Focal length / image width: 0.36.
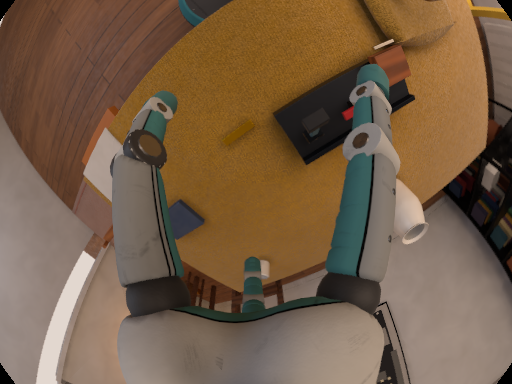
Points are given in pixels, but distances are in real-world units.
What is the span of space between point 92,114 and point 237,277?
172.4cm

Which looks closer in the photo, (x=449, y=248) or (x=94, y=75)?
(x=94, y=75)

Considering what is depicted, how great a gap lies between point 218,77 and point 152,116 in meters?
0.430

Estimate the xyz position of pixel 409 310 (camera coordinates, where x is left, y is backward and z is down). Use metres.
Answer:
(-1.730, -1.268, 1.336)

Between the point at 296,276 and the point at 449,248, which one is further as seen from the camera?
the point at 296,276

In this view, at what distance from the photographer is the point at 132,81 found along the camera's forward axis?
3.162 ft

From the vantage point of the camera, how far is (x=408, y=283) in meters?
1.488

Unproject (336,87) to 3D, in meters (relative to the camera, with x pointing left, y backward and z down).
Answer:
(-0.204, -0.389, -0.265)

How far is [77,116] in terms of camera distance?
3.346 ft

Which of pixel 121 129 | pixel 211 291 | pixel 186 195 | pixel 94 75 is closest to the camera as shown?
pixel 121 129

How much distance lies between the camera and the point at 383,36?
30.7cm

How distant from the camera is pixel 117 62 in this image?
850 millimetres

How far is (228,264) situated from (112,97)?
1474 mm

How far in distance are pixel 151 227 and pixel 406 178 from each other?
87.3 centimetres

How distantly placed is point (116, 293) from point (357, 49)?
303.8 cm

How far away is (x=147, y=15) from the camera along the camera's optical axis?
684mm

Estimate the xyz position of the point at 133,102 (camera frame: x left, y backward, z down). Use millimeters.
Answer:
(361, -419, -264)

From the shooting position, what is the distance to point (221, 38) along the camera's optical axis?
0.344 m

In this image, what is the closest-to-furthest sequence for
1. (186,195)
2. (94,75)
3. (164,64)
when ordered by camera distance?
(164,64) → (186,195) → (94,75)

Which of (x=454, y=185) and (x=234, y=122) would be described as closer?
(x=234, y=122)

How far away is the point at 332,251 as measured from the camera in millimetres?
47

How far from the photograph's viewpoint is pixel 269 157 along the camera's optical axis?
21.61 inches

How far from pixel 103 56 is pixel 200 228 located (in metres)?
1.502
